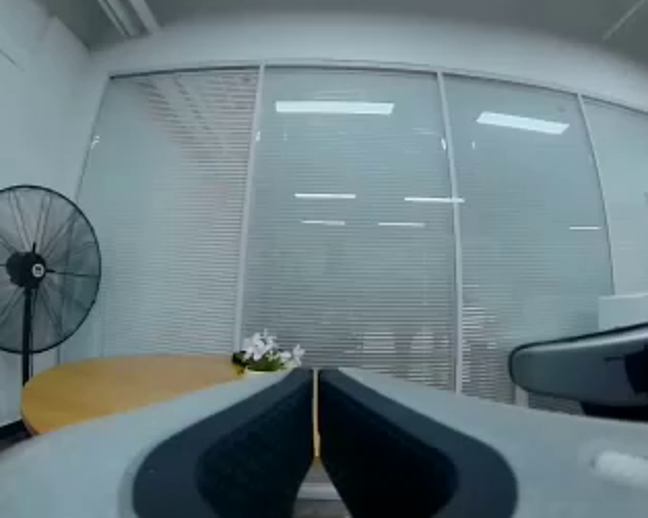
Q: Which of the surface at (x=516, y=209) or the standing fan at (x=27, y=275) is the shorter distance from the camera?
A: the standing fan at (x=27, y=275)
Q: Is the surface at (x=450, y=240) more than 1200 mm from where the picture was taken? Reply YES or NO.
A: YES
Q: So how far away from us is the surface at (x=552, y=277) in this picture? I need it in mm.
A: 1581 mm
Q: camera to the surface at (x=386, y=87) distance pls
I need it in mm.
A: 1685 mm
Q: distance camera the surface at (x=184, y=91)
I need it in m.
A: 1.646 m
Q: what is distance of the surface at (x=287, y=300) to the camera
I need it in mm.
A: 1533 mm
